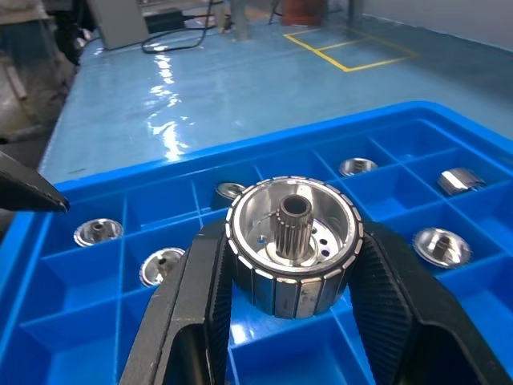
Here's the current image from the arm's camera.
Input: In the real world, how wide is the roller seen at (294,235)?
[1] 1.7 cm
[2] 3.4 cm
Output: 2
